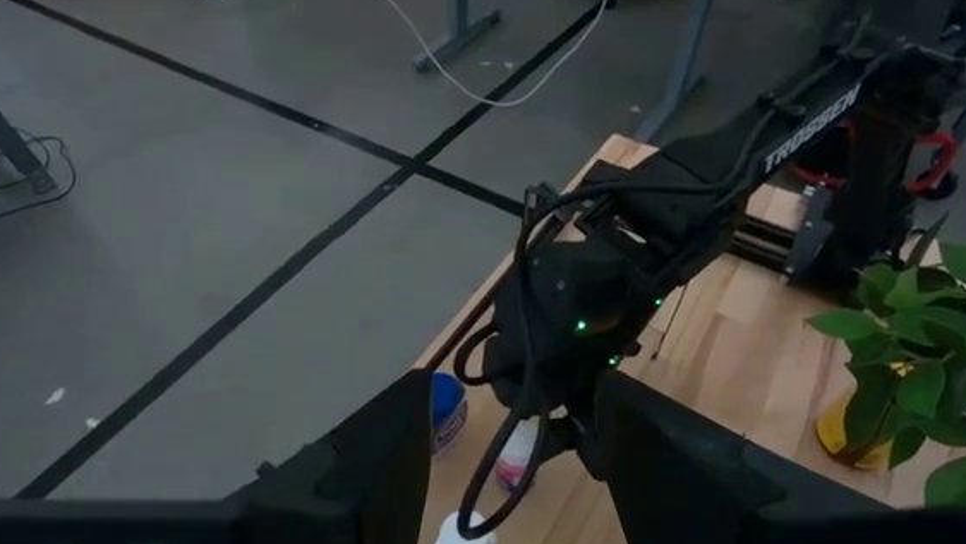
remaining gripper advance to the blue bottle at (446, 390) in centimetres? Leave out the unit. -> 36.4
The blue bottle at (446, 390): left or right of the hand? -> left
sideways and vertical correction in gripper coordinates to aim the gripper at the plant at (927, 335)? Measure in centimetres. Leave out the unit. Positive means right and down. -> (+21.4, +5.2)
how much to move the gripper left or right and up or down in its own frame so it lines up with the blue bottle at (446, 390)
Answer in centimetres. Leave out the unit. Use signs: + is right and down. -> (-3.5, +19.7)
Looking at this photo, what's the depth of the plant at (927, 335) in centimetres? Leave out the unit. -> 27.1
